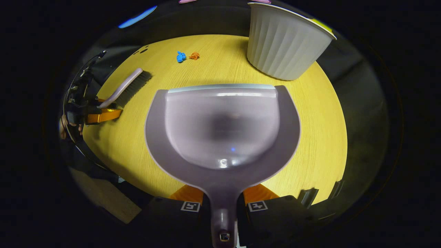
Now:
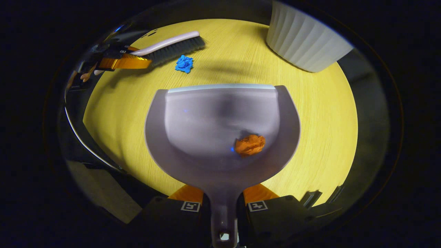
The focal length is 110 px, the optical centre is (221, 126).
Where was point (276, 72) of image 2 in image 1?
hidden
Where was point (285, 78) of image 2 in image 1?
hidden
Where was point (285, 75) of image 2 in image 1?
hidden
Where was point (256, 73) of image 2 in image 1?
hidden
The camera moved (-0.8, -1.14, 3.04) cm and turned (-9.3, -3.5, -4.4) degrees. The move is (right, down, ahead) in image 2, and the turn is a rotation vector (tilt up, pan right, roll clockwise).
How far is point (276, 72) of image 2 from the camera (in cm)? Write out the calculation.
Match in image 1: hidden, so can't triangulate
Depth ≈ 17.9 cm
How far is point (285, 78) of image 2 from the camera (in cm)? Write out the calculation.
Match in image 1: hidden, so can't triangulate
Depth ≈ 17.5 cm
